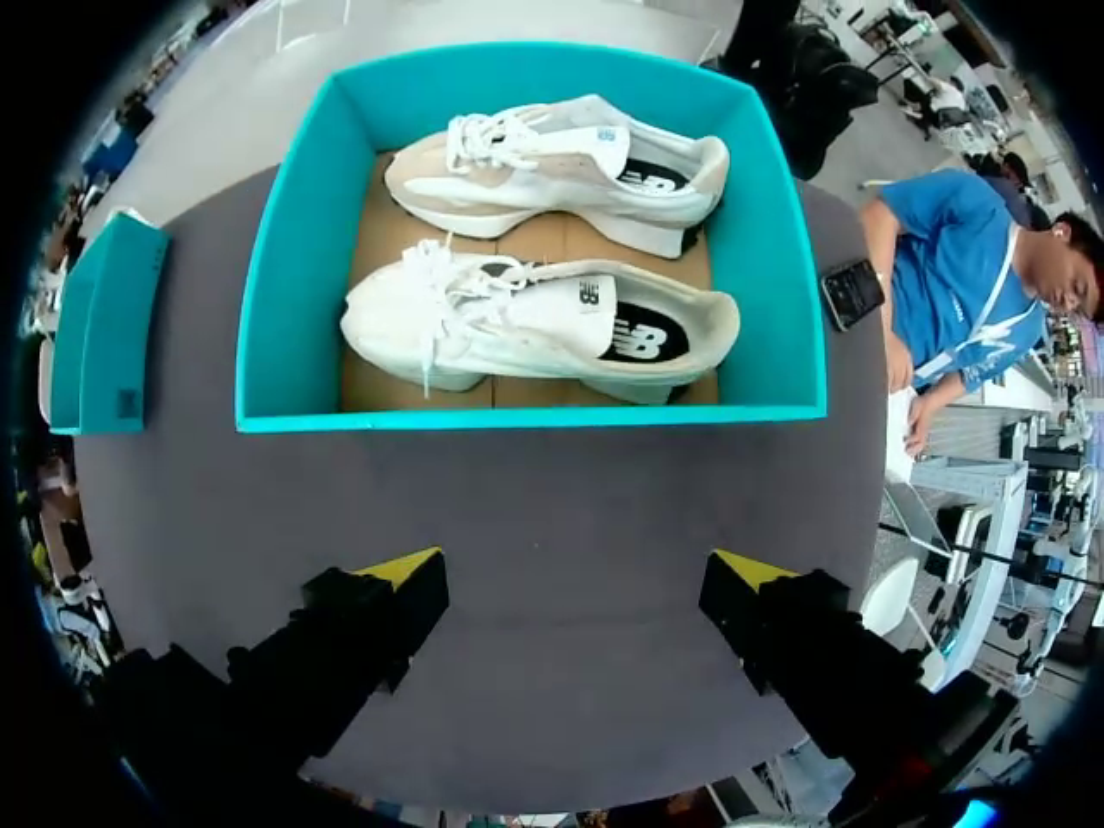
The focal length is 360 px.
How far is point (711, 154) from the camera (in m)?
0.208
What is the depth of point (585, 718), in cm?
32.5
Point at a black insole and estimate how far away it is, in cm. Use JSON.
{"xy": [649, 337], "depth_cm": 27.1}
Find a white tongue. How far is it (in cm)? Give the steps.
Location: (573, 311)
Edges: (508, 315), (614, 315)
Size in the image = 614 − 508 = 106 px
True size ≈ 6.3 cm
Distance = focal length × true size / size in the image = 360 × 6.3 / 106 = 21.4 cm
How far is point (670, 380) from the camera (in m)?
0.213
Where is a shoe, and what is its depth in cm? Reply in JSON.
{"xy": [646, 181], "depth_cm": 26.6}
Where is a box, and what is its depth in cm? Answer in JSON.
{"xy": [278, 357], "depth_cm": 18.4}
